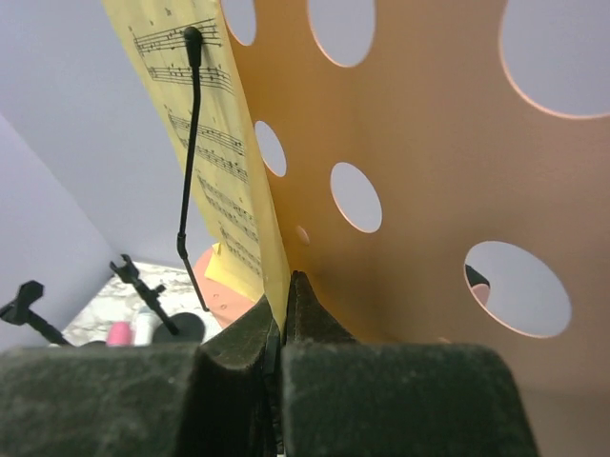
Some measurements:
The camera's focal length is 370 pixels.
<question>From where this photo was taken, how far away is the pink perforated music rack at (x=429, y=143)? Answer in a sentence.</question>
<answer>The pink perforated music rack at (x=429, y=143) sits 7.2 cm from the camera.</answer>
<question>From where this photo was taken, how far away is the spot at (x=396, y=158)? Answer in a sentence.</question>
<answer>The picture puts the spot at (x=396, y=158) at a depth of 8.1 cm.</answer>
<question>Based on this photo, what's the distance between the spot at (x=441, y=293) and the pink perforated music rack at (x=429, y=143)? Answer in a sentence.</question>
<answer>The Euclidean distance from the spot at (x=441, y=293) to the pink perforated music rack at (x=429, y=143) measures 3.9 cm.</answer>
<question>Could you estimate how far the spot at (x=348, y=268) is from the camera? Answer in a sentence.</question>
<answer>The spot at (x=348, y=268) lies at roughly 12.3 cm from the camera.</answer>
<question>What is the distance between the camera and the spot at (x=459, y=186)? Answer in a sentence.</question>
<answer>The spot at (x=459, y=186) lies at roughly 7.1 cm from the camera.</answer>
